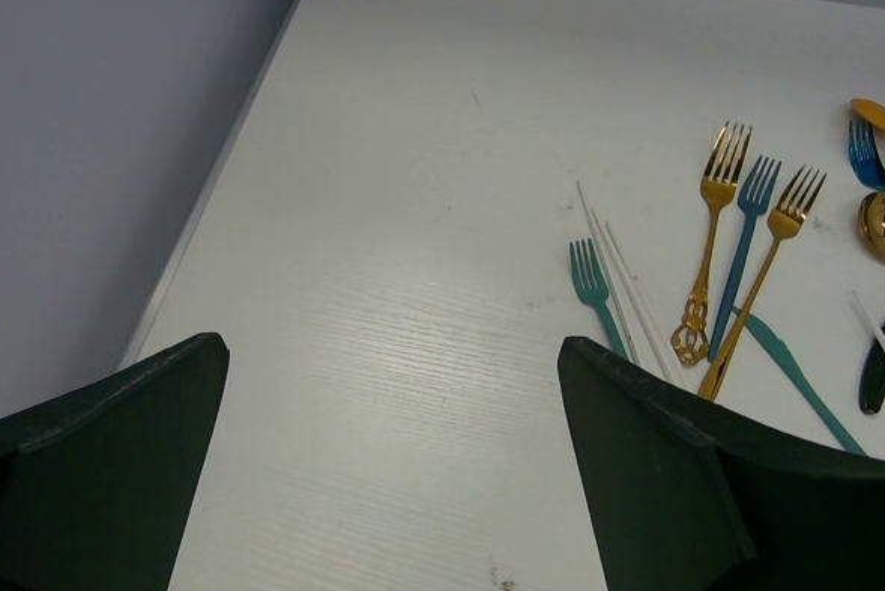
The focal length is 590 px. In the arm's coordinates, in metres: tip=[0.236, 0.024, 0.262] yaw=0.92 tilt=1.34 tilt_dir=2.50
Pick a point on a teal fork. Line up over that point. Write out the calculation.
Teal fork: at (594, 293)
Where the gripper would land: (419, 482)
Gap right in the image ≈ 0.127 m
Gap up in the image ≈ 0.132 m
Image right, in the arm's axes = (cos(yaw), sin(yaw)) = (cos(0.92), sin(0.92)) = (0.606, 0.796)
Image up, in the arm's axes = (-sin(yaw), cos(yaw)) = (-0.796, 0.606)
Move = gap right × image right + gap up × image up = 0.127 × (0.606, 0.796) + 0.132 × (-0.796, 0.606) = (-0.028, 0.181) m
Target = tip + move = (0.236, 0.024) + (-0.028, 0.181) = (0.208, 0.205) m
Length of the move = √((-0.028)² + 0.181²) = 0.183 m
Already lined up (within 0.02 m)? 0.183 ≥ 0.02, so no
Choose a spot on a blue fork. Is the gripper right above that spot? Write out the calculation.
Blue fork: at (740, 256)
Where the gripper would land: (419, 482)
Gap right in the image ≈ 0.239 m
Gap up in the image ≈ 0.160 m
Image right, in the arm's axes = (cos(yaw), sin(yaw)) = (cos(0.92), sin(0.92)) = (0.606, 0.796)
Image up, in the arm's axes = (-sin(yaw), cos(yaw)) = (-0.796, 0.606)
Move = gap right × image right + gap up × image up = 0.239 × (0.606, 0.796) + 0.160 × (-0.796, 0.606) = (0.017, 0.287) m
Target = tip + move = (0.236, 0.024) + (0.017, 0.287) = (0.253, 0.311) m
Length of the move = √(0.017² + 0.287²) = 0.288 m
Lined up (within 0.02 m)? 0.288 ≥ 0.02, so no
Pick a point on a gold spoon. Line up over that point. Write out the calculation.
Gold spoon: at (882, 223)
Where the gripper would land: (419, 482)
Gap right in the image ≈ 0.340 m
Gap up in the image ≈ 0.178 m
Image right, in the arm's axes = (cos(yaw), sin(yaw)) = (cos(0.92), sin(0.92)) = (0.606, 0.796)
Image up, in the arm's axes = (-sin(yaw), cos(yaw)) = (-0.796, 0.606)
Move = gap right × image right + gap up × image up = 0.340 × (0.606, 0.796) + 0.178 × (-0.796, 0.606) = (0.064, 0.379) m
Target = tip + move = (0.236, 0.024) + (0.064, 0.379) = (0.300, 0.403) m
Length of the move = √(0.064² + 0.379²) = 0.384 m
Already lined up (within 0.02 m)? 0.384 ≥ 0.02, so no
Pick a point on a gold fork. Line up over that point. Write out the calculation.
Gold fork: at (712, 233)
Where the gripper would land: (419, 482)
Gap right in the image ≈ 0.223 m
Gap up in the image ≈ 0.180 m
Image right, in the arm's axes = (cos(yaw), sin(yaw)) = (cos(0.92), sin(0.92)) = (0.606, 0.796)
Image up, in the arm's axes = (-sin(yaw), cos(yaw)) = (-0.796, 0.606)
Move = gap right × image right + gap up × image up = 0.223 × (0.606, 0.796) + 0.180 × (-0.796, 0.606) = (-0.008, 0.287) m
Target = tip + move = (0.236, 0.024) + (-0.008, 0.287) = (0.228, 0.311) m
Length of the move = √((-0.008)² + 0.287²) = 0.287 m
Already lined up (within 0.02 m)? 0.287 ≥ 0.02, so no
